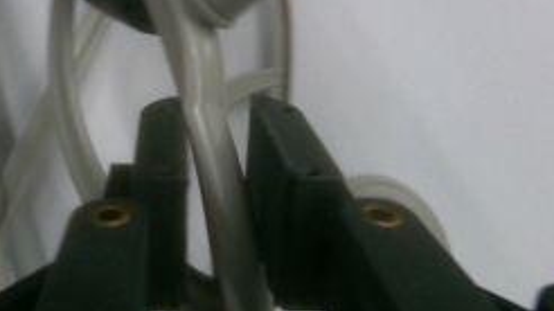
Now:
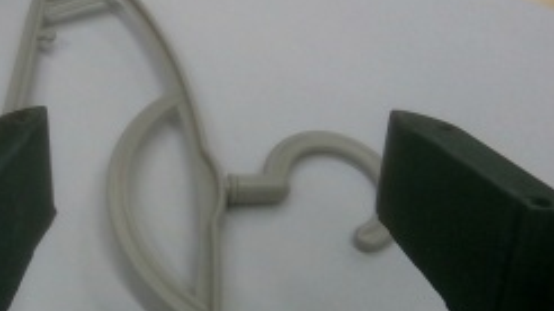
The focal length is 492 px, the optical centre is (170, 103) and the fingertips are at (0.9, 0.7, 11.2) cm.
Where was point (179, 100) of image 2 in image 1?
[275, 82]
